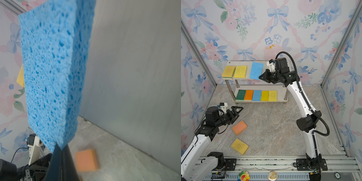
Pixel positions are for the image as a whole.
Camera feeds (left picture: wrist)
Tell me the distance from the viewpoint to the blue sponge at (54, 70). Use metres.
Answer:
About 0.06 m
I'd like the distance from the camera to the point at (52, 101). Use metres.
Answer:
About 0.07 m
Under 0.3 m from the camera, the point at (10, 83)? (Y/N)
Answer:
N
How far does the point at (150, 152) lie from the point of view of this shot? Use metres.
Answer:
About 0.08 m
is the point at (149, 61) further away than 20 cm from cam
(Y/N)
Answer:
N
